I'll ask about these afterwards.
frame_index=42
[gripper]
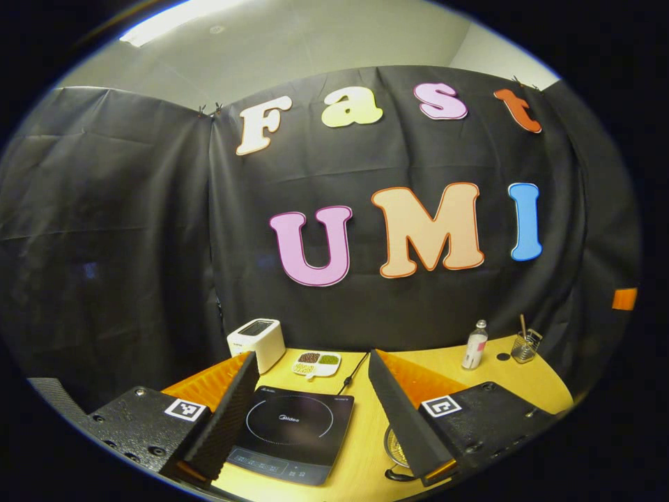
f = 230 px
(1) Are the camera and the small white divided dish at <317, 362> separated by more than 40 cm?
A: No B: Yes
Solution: B
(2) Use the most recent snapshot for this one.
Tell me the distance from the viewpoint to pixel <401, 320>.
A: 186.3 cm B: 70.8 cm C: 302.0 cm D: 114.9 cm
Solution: B
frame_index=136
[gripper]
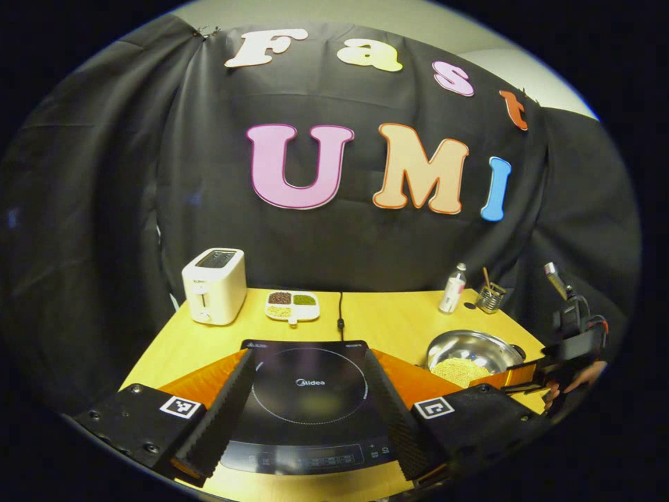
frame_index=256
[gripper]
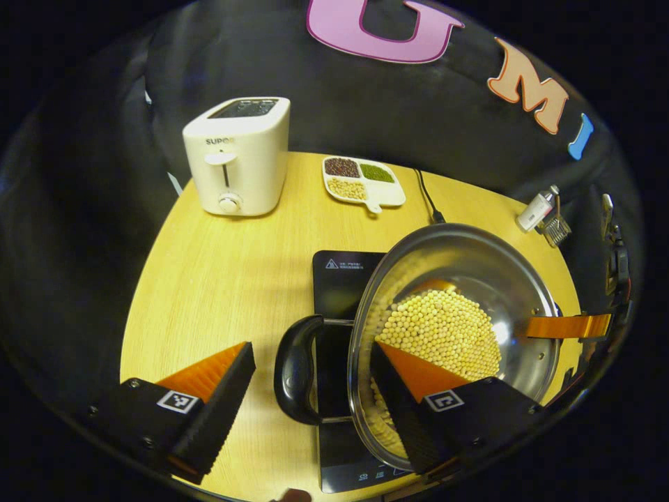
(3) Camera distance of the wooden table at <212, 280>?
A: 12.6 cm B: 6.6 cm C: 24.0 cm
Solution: C
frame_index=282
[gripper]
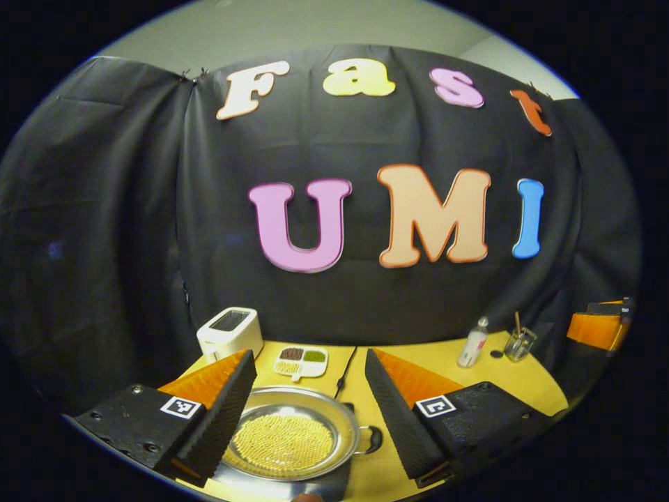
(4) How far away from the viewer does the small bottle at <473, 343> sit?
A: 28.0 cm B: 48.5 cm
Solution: B
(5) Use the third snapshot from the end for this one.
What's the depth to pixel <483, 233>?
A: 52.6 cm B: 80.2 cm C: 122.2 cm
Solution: B
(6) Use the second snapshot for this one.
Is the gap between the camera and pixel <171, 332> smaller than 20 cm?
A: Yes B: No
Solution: B
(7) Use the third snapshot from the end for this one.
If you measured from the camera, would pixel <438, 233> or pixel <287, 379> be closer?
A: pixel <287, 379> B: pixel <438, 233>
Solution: A
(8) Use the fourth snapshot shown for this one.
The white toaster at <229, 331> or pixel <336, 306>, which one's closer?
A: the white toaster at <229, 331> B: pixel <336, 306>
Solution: A
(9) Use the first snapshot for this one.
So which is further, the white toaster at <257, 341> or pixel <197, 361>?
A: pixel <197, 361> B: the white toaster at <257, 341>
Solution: A
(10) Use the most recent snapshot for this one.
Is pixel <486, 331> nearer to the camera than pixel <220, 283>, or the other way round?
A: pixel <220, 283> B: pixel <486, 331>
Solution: B
